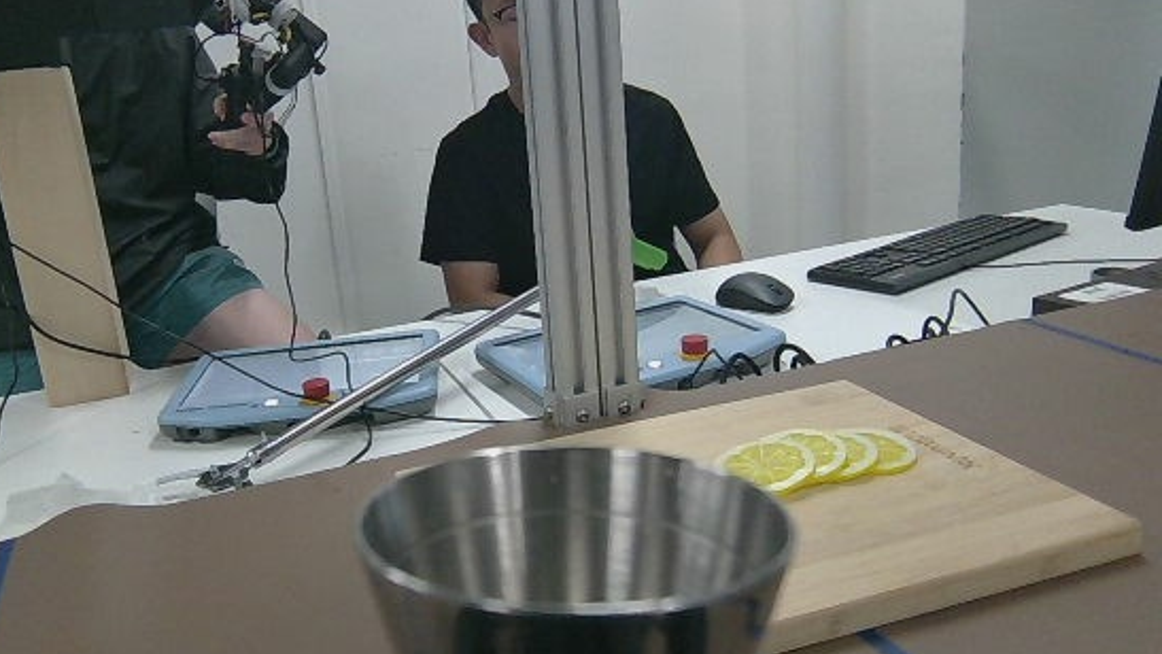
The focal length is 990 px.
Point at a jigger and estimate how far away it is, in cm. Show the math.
Position in the image: (532, 633)
Endpoints: (391, 635), (759, 635)
Size in pixels = 759 - 391 = 368 px
Actual size ~ 8.2 cm
Distance = focal length * actual size / size in pixels = 990 * 8.2 / 368 = 22.1 cm
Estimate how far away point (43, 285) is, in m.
1.164
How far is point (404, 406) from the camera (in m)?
1.026
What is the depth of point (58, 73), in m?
1.118
